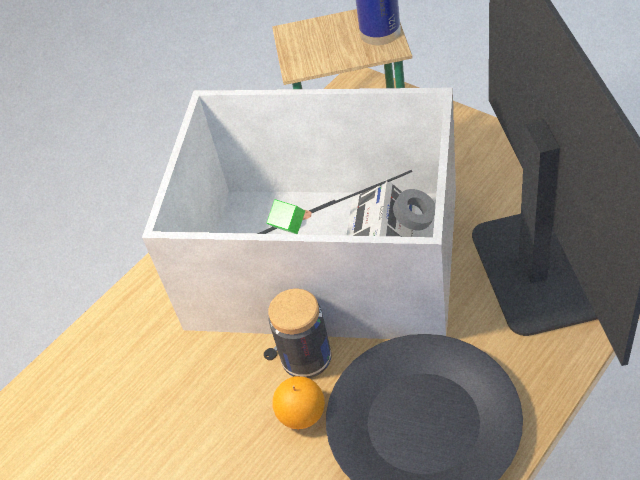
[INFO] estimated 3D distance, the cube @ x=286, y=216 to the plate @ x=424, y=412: 0.33 metres
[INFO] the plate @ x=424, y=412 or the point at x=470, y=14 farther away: the point at x=470, y=14
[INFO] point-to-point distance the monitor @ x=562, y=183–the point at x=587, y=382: 0.28 metres
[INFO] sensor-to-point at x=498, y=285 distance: 1.32 metres
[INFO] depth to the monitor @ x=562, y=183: 1.14 metres
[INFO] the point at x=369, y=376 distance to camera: 1.24 metres
